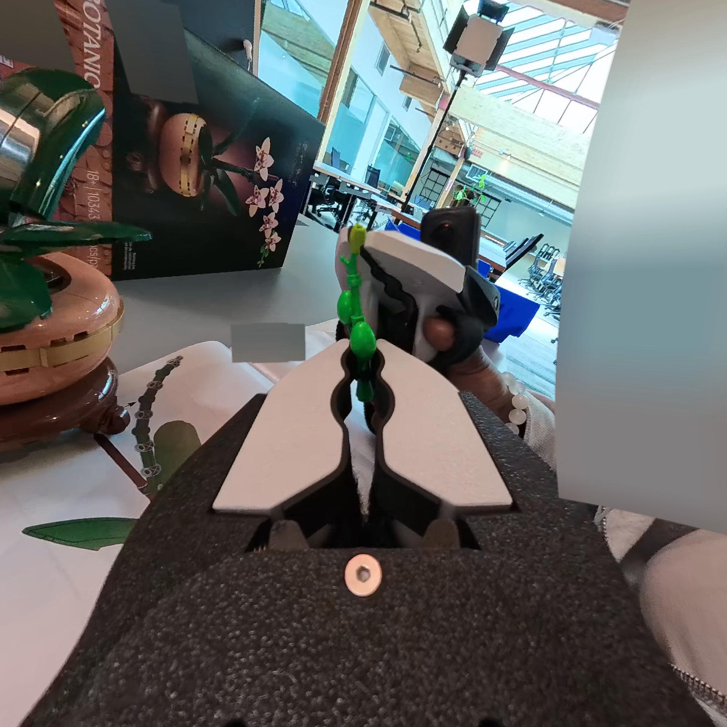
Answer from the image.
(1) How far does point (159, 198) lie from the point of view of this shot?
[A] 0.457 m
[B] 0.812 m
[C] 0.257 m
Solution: [C]
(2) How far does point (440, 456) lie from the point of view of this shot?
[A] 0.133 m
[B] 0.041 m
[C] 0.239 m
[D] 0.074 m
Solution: [D]
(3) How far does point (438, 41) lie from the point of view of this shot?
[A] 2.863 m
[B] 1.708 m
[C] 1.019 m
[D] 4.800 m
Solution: [D]
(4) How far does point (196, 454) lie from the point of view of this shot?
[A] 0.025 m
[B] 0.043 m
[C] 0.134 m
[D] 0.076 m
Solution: [D]
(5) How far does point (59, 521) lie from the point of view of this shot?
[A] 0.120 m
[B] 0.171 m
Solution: [A]
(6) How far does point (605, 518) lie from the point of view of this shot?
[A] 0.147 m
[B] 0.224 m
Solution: [B]
